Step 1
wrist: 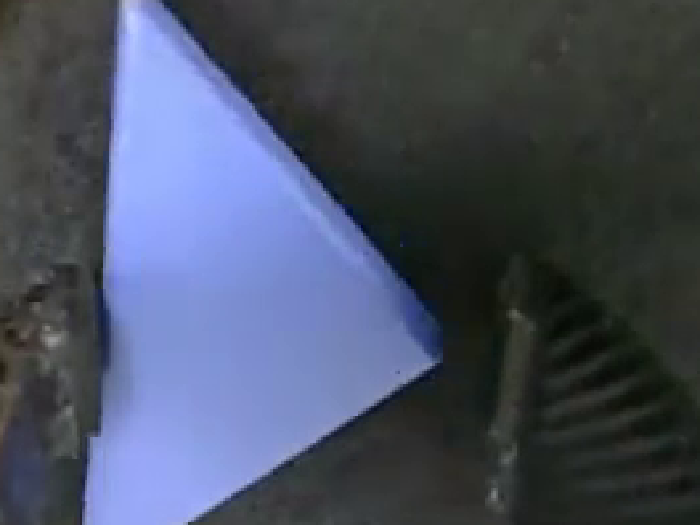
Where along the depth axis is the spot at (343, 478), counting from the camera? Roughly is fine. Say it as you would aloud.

Fourteen centimetres

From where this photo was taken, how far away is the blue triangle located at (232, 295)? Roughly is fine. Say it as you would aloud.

Twelve centimetres

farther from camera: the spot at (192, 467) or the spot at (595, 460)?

The spot at (192, 467)

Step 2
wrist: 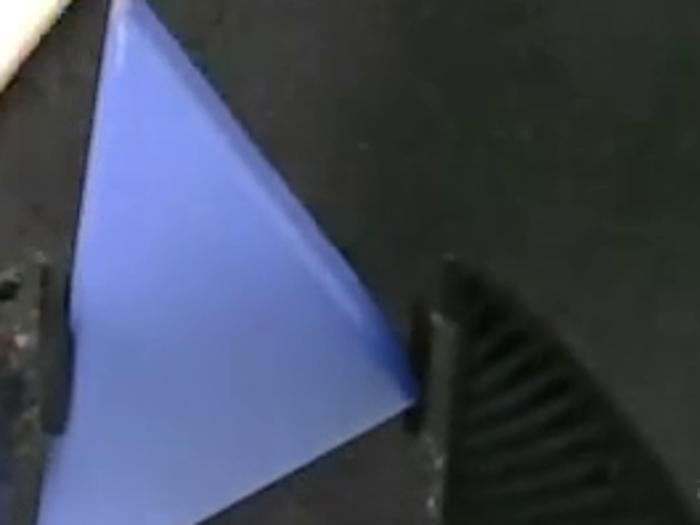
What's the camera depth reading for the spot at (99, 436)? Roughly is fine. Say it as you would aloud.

Thirteen centimetres

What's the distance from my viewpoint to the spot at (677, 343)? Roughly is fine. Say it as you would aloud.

Twenty centimetres

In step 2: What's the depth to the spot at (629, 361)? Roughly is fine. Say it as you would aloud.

Twenty centimetres

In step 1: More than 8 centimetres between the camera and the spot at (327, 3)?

Yes

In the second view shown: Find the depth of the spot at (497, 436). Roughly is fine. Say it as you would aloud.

Eleven centimetres

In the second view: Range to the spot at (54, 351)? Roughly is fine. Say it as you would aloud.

Twelve centimetres

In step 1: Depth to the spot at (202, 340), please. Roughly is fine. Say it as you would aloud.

Thirteen centimetres

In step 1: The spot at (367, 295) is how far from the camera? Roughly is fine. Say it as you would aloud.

Thirteen centimetres

